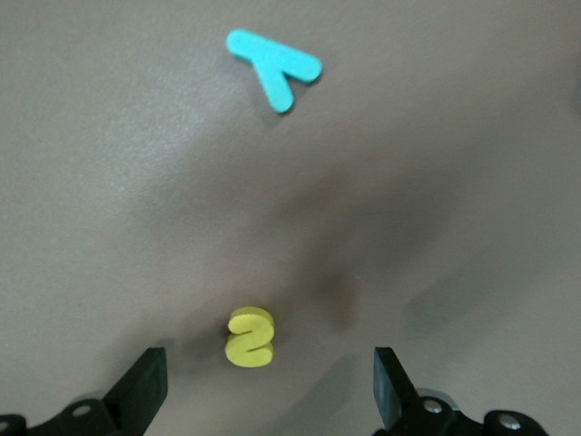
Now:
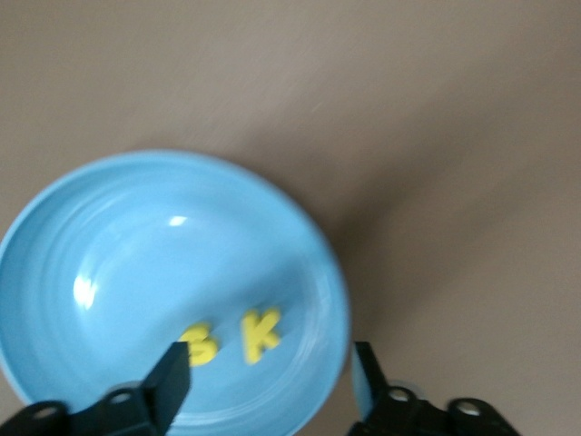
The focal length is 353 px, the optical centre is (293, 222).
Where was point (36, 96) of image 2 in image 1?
out of view
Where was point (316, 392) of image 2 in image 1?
out of view
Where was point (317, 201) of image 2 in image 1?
out of view
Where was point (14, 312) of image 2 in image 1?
out of view
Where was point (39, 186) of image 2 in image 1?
out of view
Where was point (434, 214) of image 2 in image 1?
[25, 360]
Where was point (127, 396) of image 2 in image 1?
on the gripper
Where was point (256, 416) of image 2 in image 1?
out of view
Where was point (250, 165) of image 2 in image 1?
out of view
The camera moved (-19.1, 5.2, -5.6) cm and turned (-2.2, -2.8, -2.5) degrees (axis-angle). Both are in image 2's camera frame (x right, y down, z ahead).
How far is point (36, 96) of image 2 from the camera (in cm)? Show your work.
Same point in image 1: out of view, so can't triangulate
Estimated depth ≈ 18.9 cm
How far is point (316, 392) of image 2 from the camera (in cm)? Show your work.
Same point in image 1: out of view, so can't triangulate
Estimated depth ≈ 20.9 cm
